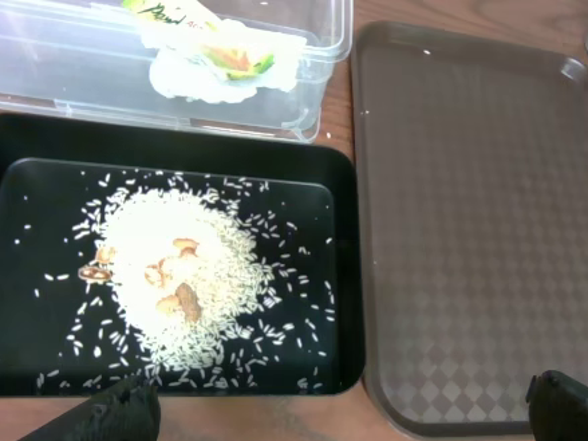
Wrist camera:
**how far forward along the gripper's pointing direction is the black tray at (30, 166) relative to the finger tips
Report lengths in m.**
0.244 m

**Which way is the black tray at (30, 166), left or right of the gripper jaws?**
left

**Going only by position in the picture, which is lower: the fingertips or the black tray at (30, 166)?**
the fingertips

